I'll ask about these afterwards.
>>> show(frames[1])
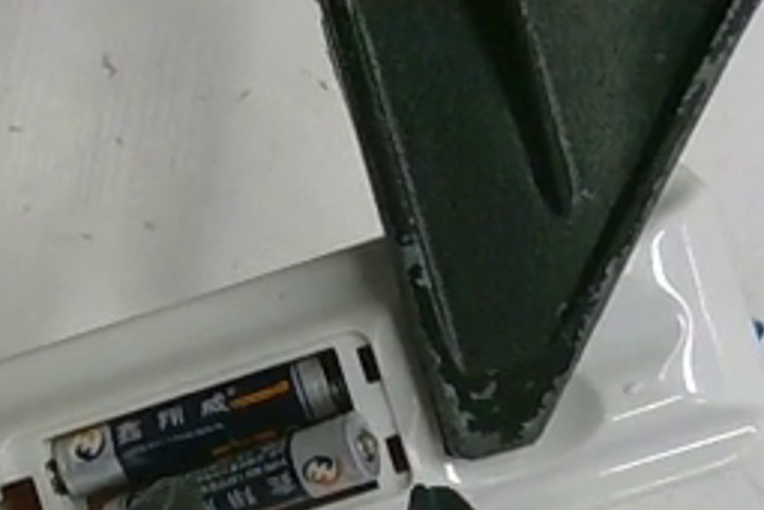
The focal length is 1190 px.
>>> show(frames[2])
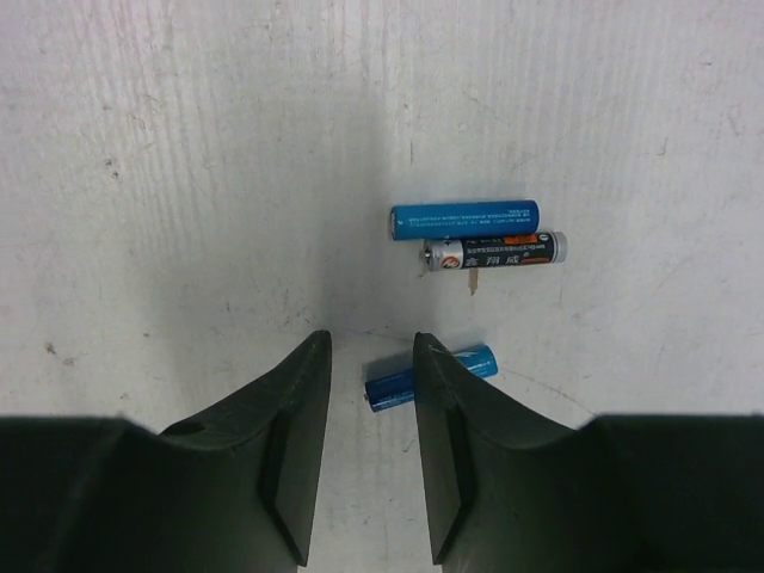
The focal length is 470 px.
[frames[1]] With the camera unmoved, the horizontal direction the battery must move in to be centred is right.
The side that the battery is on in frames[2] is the right.
